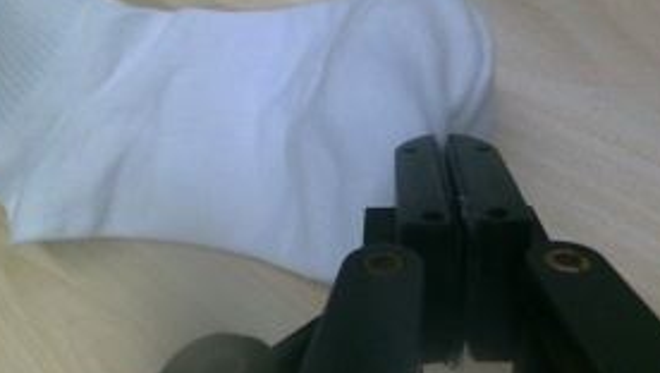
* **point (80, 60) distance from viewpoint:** 20 centimetres.
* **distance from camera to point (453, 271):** 8 centimetres.
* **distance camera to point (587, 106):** 15 centimetres.
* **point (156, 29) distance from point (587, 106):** 15 centimetres.
